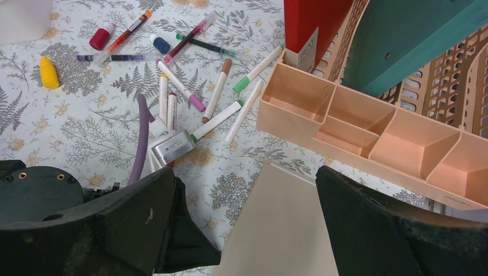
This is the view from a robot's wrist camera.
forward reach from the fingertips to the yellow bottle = 10 in
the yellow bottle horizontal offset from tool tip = left 13 in
